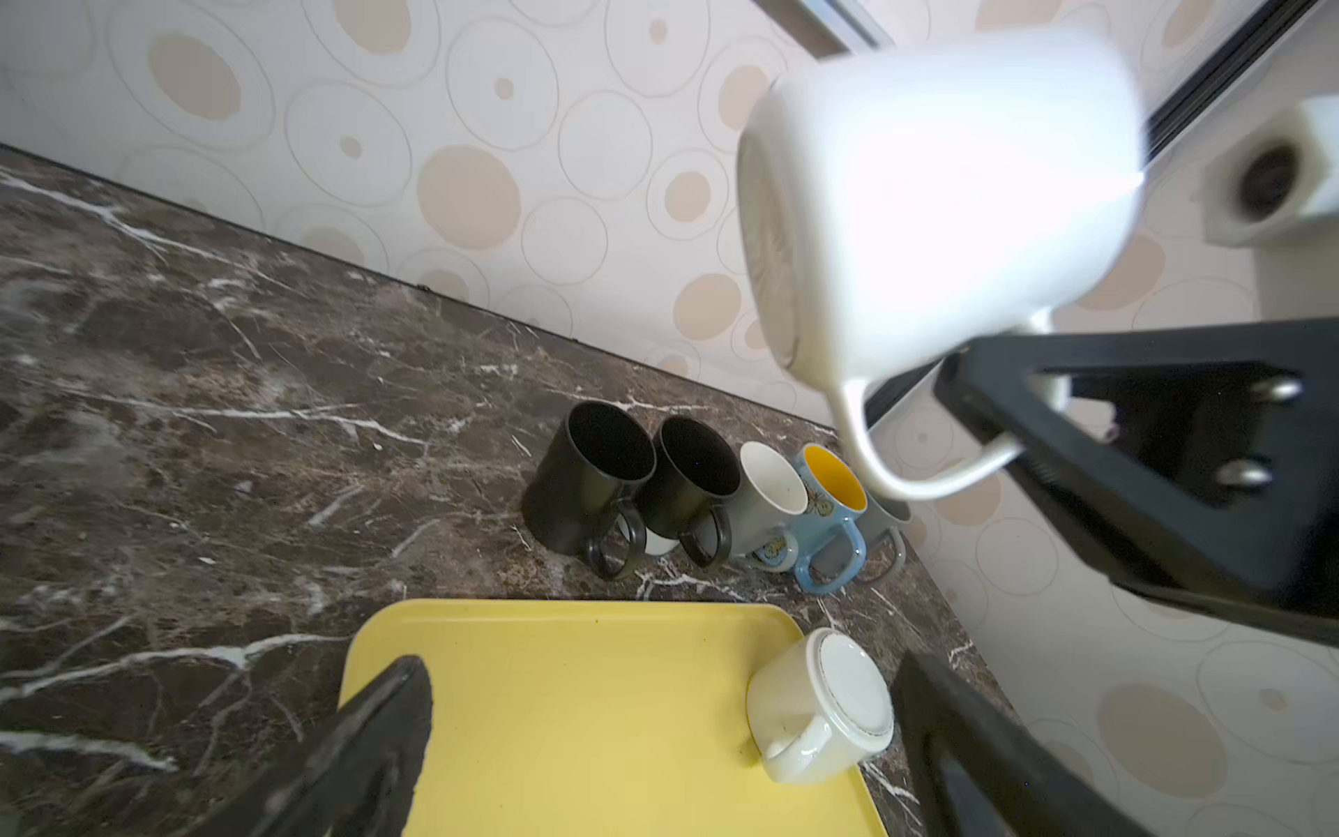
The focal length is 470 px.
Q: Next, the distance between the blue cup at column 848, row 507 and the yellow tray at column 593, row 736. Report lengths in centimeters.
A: approx. 30.0 cm
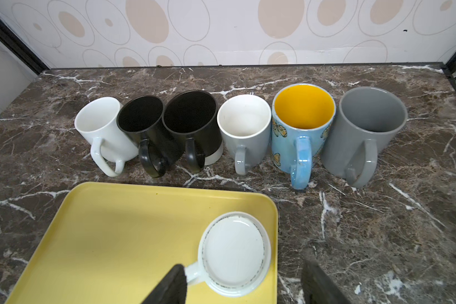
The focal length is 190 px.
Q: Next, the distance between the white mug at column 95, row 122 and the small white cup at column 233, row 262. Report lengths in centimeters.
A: approx. 35.5 cm
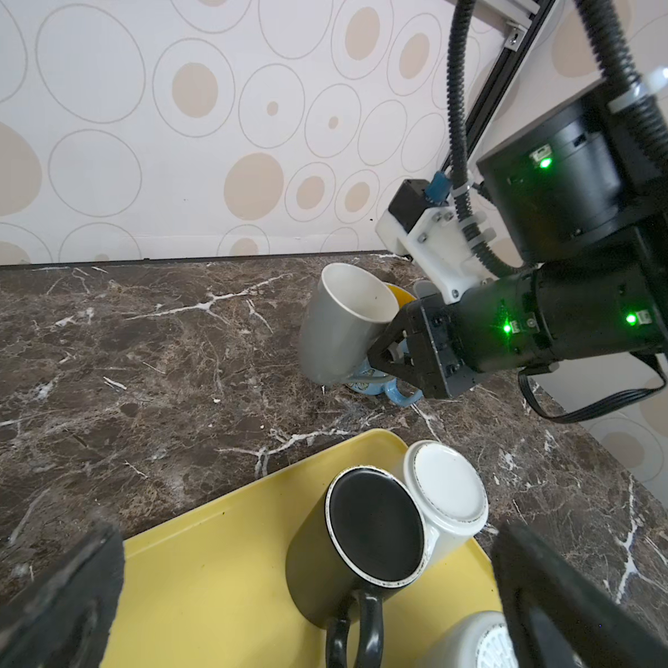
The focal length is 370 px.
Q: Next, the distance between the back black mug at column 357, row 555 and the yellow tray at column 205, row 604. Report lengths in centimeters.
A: approx. 12.7 cm
